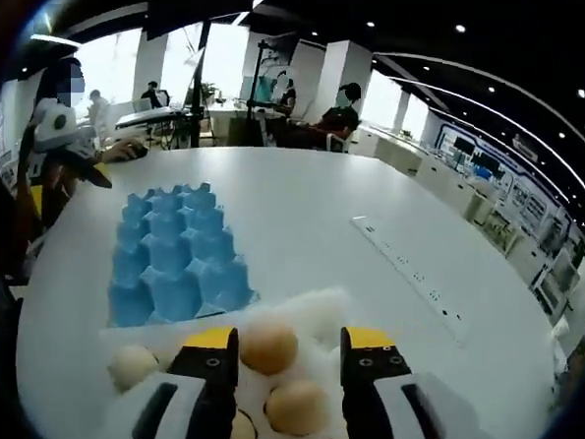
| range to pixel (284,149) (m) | 0.734 |
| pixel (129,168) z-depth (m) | 0.417 |
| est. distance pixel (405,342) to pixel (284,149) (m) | 0.697 |
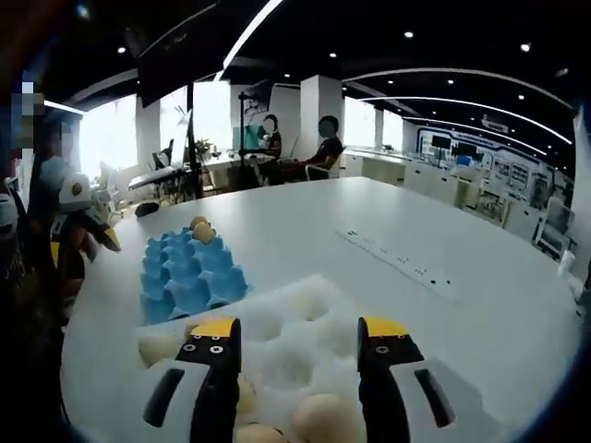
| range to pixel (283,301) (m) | 0.199 |
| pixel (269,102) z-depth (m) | 1.456 |
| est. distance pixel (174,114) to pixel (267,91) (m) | 3.592 |
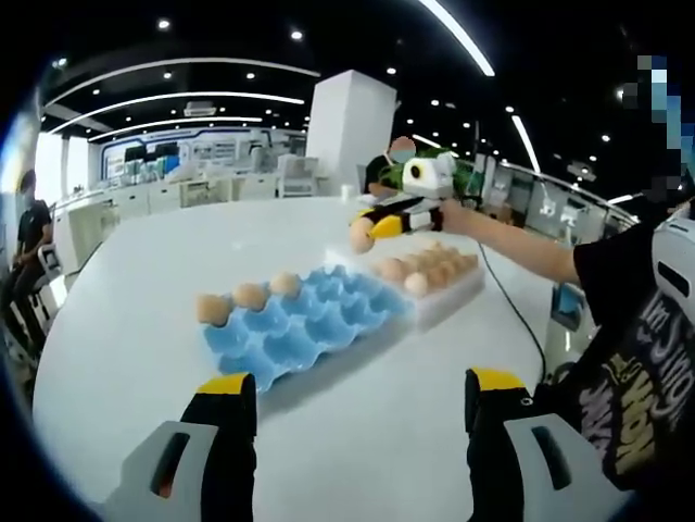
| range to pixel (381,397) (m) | 0.199 |
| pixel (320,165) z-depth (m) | 3.439 |
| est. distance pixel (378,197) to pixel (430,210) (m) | 0.852 |
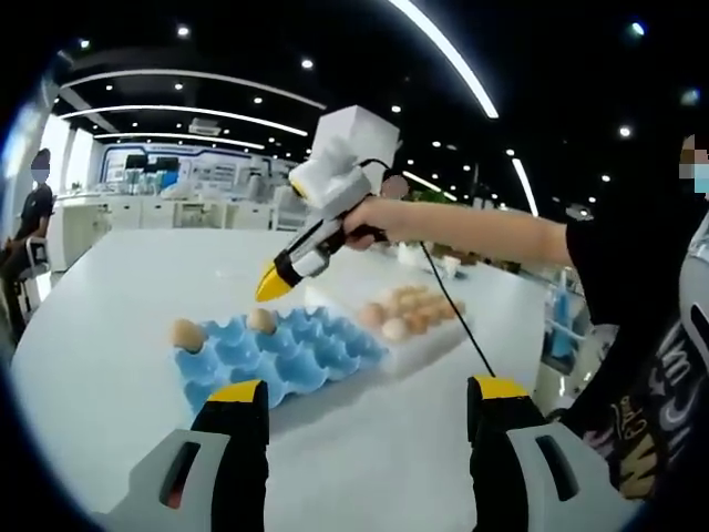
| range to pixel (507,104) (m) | 2.113 |
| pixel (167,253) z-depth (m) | 0.491 |
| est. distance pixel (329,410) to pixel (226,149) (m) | 7.177 |
